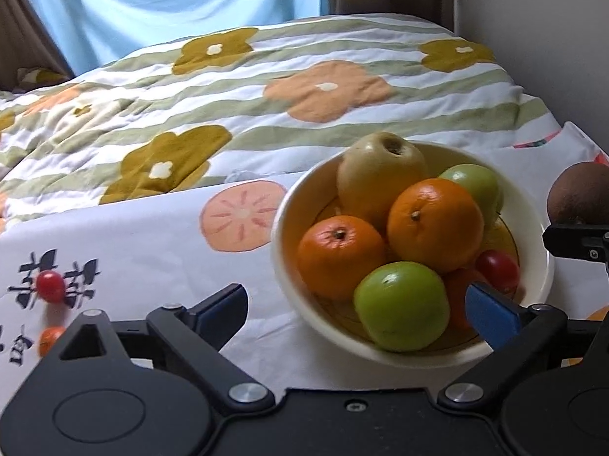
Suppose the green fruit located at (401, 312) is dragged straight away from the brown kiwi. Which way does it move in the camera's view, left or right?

Left.

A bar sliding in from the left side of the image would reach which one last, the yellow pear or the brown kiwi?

The brown kiwi.

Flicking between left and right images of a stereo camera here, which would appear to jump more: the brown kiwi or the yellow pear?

The brown kiwi.

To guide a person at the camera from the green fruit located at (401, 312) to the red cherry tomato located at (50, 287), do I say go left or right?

Left.

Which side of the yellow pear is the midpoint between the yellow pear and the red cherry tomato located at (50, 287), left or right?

Left.

